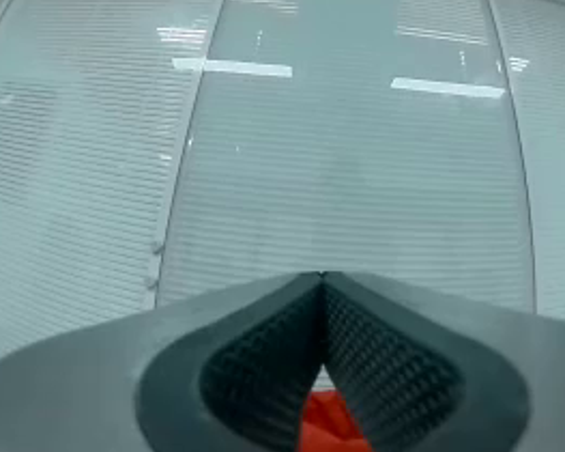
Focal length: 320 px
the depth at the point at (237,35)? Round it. 94 centimeters, roughly.
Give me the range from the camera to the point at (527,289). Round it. 84 centimeters or so.
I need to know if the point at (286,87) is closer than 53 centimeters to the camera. No.
